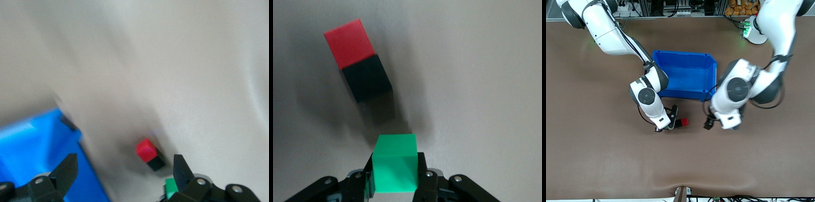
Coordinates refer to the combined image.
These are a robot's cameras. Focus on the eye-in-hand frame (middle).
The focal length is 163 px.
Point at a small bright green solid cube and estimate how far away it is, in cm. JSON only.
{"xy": [395, 161], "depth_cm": 12.4}
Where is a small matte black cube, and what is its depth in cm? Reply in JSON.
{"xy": [367, 79], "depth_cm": 14.5}
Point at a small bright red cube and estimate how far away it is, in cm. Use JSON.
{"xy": [350, 43], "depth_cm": 13.6}
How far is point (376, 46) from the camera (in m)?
0.18
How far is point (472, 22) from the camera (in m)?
0.19
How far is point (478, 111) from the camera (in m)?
0.19
